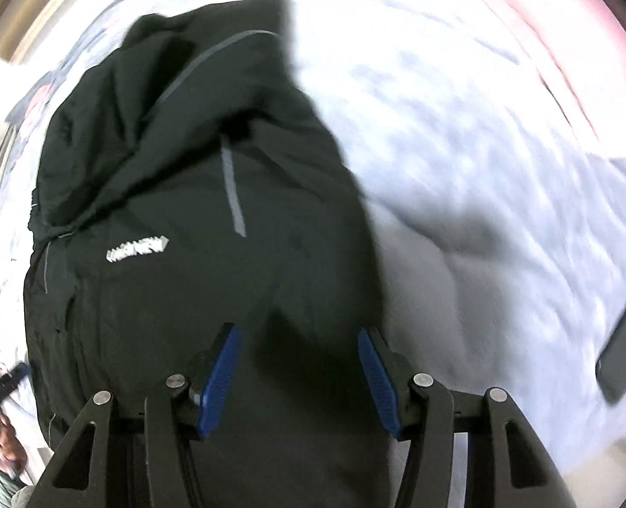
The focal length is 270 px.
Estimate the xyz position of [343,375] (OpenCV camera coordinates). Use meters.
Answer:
(0.019, 0.073, 0.148)

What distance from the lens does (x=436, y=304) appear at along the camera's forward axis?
0.148 m

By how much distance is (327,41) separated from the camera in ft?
0.657

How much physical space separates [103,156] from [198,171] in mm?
103

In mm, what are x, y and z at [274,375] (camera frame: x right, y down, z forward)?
(-24, 77, 154)

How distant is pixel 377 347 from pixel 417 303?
67mm

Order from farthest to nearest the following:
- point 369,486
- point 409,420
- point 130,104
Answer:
point 130,104, point 369,486, point 409,420

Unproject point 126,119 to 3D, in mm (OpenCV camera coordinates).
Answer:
(-177, -132, 184)

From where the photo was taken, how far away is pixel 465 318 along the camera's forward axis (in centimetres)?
14.2

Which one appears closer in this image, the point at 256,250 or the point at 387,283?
the point at 387,283

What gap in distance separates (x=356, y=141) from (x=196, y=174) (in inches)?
5.38

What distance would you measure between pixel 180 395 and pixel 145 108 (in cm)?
25.4

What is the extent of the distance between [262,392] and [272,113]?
0.203 meters

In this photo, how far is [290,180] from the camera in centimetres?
18.7

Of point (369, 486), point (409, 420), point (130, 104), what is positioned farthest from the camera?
point (130, 104)

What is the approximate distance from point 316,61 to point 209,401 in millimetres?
263

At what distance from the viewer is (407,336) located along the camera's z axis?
14.8 cm

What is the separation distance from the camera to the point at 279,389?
5.97 inches

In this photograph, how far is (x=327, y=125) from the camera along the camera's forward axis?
0.618ft

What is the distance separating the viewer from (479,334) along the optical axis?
5.40 inches

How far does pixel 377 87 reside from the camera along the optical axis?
18.3 cm

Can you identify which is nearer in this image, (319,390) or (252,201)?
(319,390)

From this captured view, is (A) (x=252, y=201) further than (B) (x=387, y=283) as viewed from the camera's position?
Yes
